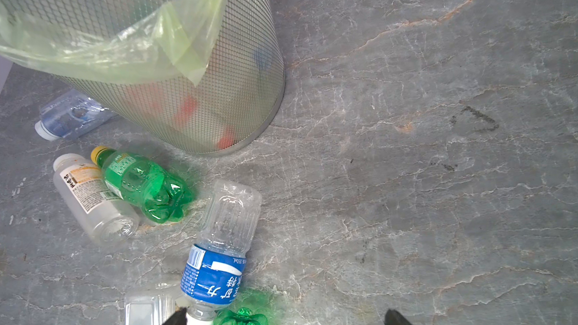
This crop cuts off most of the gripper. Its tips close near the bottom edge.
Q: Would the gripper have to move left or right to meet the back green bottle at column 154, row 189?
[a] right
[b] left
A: b
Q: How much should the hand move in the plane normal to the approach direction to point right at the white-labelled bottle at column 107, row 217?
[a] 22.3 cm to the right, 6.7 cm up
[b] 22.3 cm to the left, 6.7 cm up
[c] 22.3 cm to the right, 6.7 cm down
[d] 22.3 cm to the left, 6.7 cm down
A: d
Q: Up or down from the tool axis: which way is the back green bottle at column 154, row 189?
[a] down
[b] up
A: a
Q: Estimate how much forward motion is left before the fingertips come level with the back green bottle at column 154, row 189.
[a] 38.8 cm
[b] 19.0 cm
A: b
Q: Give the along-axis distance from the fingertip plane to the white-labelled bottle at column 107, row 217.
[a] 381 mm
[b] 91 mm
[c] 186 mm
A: c
